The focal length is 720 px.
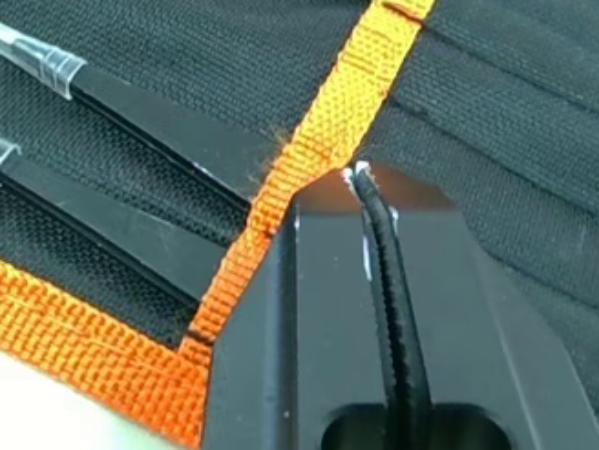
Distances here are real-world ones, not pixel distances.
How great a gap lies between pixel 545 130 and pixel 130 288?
0.224 feet

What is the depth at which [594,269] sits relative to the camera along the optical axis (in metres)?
0.11

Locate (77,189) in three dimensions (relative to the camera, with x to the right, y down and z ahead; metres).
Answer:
(-0.032, -0.005, 0.103)

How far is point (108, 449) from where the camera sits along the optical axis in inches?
3.75

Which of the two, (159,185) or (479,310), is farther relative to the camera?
(159,185)

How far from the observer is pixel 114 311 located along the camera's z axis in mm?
100

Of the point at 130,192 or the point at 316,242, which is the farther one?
the point at 130,192

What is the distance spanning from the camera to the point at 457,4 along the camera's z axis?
125 millimetres

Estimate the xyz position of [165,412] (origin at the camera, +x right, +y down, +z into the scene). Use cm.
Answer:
(-1.7, 2.4, 9.6)

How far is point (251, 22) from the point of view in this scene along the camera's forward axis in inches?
4.66

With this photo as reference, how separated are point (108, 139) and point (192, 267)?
0.02m

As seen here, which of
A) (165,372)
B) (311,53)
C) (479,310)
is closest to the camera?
(479,310)

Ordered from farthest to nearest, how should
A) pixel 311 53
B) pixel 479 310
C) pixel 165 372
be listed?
pixel 311 53 > pixel 165 372 > pixel 479 310

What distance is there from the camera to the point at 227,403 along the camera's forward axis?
62 mm

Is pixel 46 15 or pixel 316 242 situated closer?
pixel 316 242

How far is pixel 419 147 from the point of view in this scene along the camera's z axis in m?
0.11

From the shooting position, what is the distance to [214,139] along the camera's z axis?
4.30 inches

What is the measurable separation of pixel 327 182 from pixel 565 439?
0.04m

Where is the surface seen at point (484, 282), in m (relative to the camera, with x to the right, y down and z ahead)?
(0.018, 0.005, 0.071)

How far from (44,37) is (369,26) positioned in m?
0.05

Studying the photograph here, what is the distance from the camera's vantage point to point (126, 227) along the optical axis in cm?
10.3

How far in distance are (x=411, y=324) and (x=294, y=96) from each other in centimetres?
5.7
